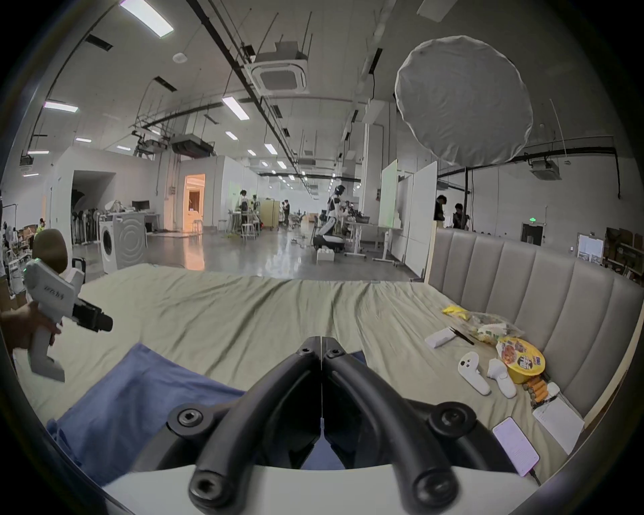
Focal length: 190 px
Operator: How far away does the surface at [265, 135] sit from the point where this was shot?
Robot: Its depth is about 625.1 cm.
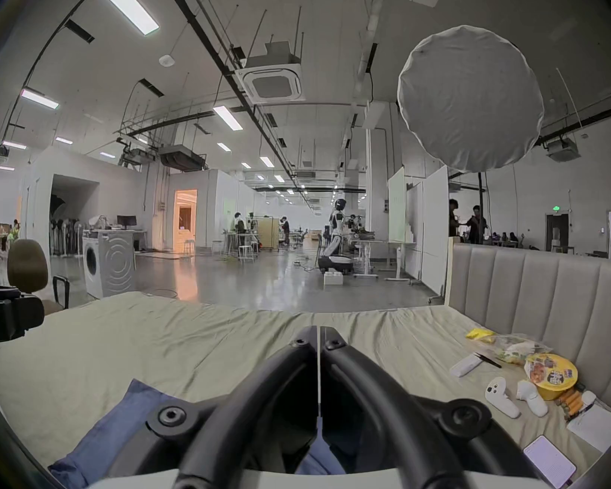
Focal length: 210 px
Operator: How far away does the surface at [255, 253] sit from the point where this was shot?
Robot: Its depth is about 656.8 cm.
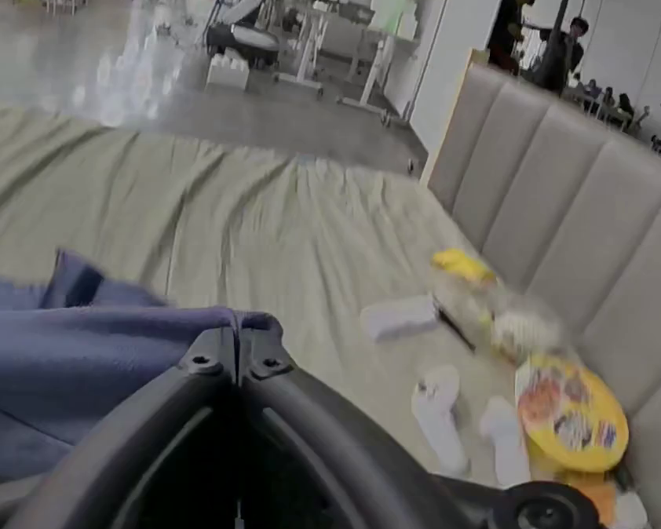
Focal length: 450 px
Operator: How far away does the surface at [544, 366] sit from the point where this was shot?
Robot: Its depth is about 58.7 cm.
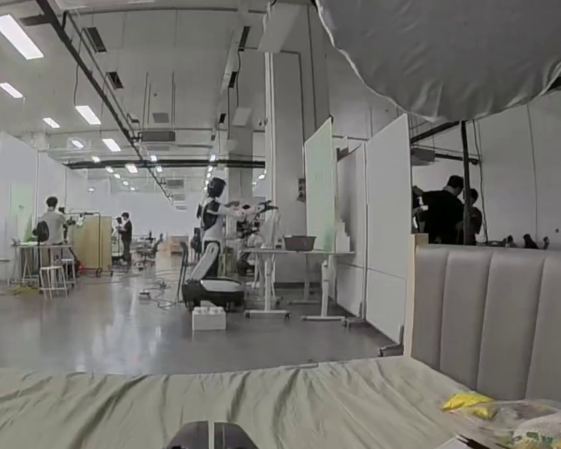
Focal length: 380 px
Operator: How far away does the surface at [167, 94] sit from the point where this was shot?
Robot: Its depth is about 771.0 cm.
